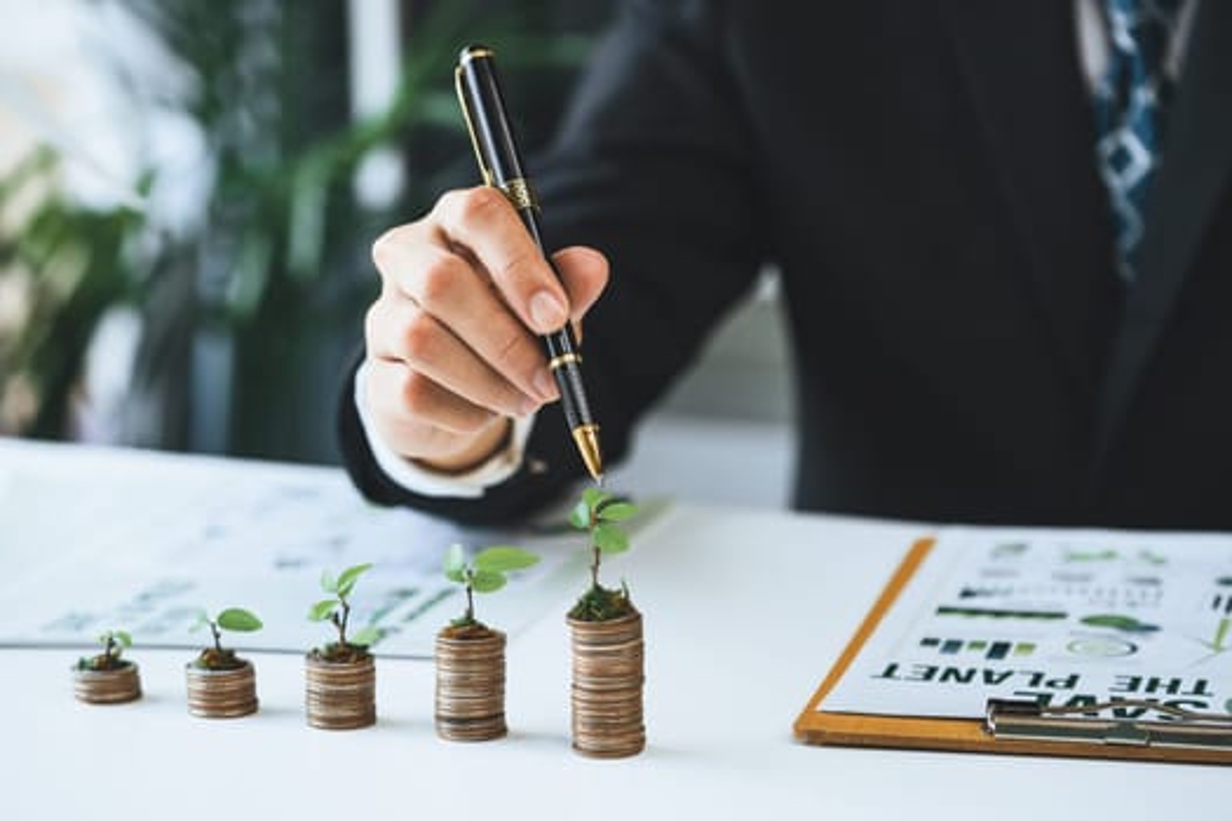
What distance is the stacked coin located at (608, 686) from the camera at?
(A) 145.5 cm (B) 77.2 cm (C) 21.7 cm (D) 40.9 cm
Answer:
B
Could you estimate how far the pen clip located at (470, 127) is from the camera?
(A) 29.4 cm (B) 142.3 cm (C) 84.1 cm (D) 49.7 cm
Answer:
C
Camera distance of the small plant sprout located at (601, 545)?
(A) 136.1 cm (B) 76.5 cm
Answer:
B
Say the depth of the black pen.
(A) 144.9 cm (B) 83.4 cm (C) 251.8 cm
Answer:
B
